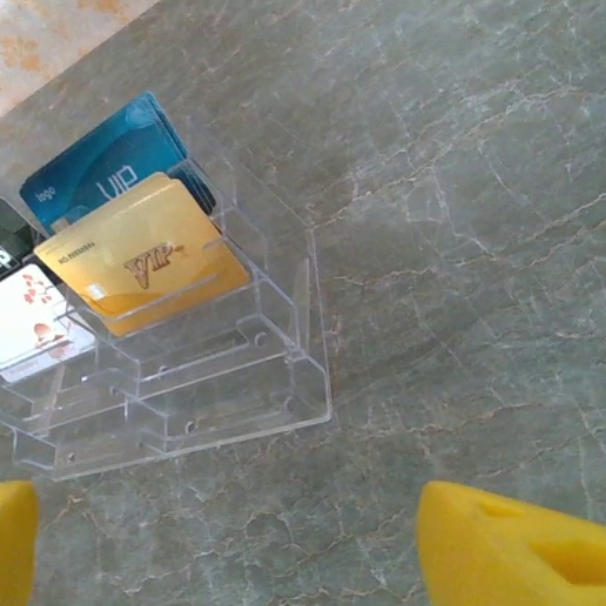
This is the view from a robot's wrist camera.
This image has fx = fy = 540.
**Checking alignment with the gold credit card: does the arm go left or right?**
Left

**How far forward until the jaws are level with the gold credit card?**
155 mm

